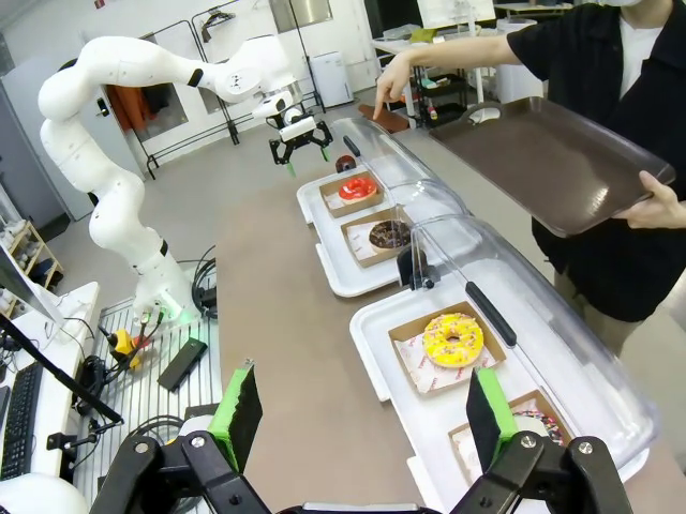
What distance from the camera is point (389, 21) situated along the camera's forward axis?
3.20 meters

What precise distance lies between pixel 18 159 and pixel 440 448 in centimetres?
468.0

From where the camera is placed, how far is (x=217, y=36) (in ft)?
11.18

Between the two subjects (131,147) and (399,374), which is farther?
(131,147)

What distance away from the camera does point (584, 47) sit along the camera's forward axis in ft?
1.47

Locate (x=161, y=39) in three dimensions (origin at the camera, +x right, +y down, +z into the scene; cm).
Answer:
(-188.1, -234.3, 321.7)

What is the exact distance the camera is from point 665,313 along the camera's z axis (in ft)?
4.55

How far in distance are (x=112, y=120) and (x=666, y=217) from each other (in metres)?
4.37

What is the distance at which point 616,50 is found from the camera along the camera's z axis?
0.39m

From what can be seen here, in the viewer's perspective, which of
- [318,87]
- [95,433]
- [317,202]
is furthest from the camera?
[318,87]

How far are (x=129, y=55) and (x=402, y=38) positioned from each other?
3.26 m

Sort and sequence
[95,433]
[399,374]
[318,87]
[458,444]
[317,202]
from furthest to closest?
[318,87], [317,202], [95,433], [399,374], [458,444]

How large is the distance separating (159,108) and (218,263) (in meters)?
3.71

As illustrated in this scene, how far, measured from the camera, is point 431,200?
63.2cm

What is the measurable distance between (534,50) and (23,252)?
3580mm

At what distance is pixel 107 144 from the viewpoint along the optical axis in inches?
137.09

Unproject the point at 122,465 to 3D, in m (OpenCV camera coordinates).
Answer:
(-0.058, 0.052, 0.081)

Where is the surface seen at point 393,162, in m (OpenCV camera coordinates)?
(0.095, -0.200, 0.726)

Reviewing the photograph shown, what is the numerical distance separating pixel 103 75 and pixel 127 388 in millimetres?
748

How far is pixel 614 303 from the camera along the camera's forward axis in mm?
609

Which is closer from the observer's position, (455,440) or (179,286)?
(455,440)

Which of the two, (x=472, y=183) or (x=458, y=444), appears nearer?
(x=458, y=444)

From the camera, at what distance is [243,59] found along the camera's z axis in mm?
727
